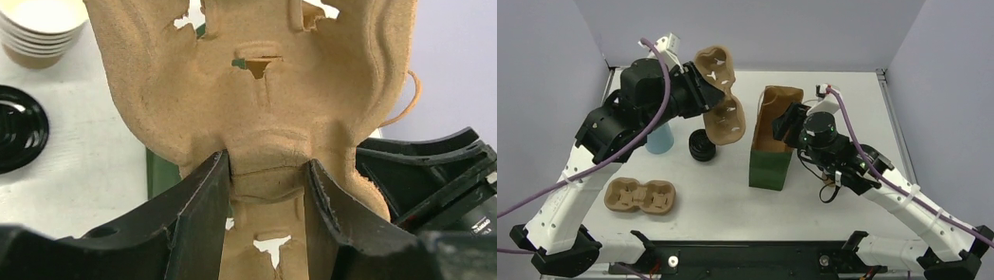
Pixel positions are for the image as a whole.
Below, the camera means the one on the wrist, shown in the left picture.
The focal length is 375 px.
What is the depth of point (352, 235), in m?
0.073
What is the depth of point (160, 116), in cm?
14.3
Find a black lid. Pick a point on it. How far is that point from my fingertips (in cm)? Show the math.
Where the fingertips would meet: pixel (266, 163), depth ~ 14.9 cm
Black lid: pixel (7, 126), depth ~ 39.2 cm
Forward = object depth - fingertip depth = 39.2 - 14.9 = 24.3 cm
Right of the fingertips ~ -28.4 cm
Down from the fingertips ~ -1.1 cm
Distance = sqrt(forward**2 + right**2 + down**2) = sqrt(24.3**2 + (-28.4)**2 + (-1.1)**2) = 37.4 cm
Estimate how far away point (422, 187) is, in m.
0.269
